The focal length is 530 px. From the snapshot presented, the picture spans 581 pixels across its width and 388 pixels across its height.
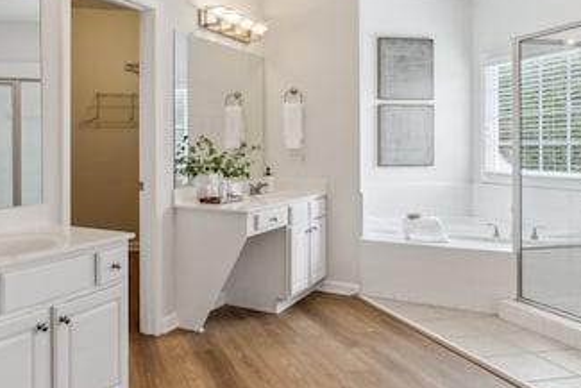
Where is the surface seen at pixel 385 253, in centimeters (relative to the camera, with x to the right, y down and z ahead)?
(71, 45, 442)

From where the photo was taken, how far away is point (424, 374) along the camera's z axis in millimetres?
3059

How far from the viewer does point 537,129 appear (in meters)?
4.15

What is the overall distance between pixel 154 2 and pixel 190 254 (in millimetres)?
1641

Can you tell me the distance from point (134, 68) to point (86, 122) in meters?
0.81

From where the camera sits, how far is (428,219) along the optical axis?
15.7ft

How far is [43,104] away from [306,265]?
2.43 m

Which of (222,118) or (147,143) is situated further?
(222,118)

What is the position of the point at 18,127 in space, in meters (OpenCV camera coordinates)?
(-1.26, -0.30, 2.24)

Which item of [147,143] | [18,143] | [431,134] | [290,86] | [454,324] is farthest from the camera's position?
[431,134]

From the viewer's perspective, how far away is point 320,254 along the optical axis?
4.46 meters

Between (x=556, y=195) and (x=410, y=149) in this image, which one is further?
(x=410, y=149)

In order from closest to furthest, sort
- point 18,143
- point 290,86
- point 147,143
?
1. point 18,143
2. point 147,143
3. point 290,86

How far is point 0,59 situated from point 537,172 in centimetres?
362

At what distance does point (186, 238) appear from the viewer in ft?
11.2

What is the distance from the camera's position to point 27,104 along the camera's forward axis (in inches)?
89.3

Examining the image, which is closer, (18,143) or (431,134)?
(18,143)

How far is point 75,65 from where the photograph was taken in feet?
16.5

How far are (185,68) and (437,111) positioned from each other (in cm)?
291

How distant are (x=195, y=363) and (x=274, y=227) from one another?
3.55ft

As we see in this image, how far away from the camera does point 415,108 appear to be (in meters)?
5.39

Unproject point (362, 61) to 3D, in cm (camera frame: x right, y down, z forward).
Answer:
(56, -111, 448)

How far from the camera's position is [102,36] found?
5137mm
